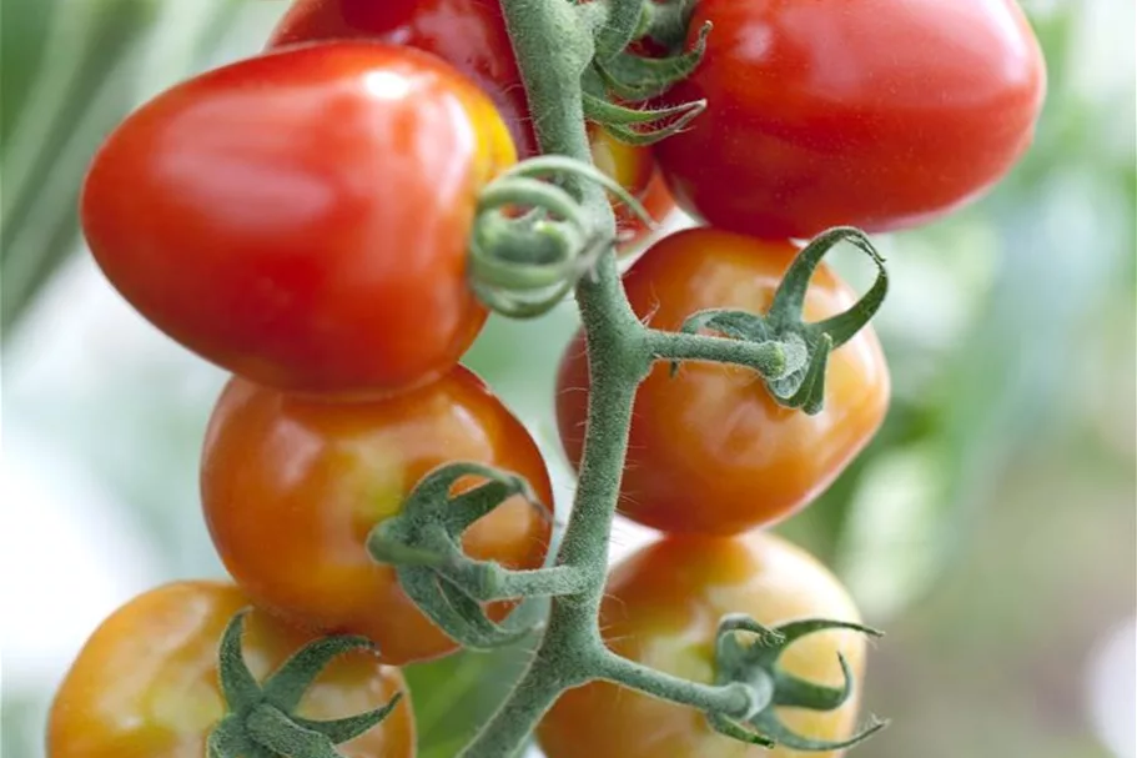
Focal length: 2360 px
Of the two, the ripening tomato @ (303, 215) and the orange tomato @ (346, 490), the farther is the orange tomato.
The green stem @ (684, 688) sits 0.238 m from the camera.
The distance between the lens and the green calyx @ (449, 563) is 0.226 m.
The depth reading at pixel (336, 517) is 0.235 m.
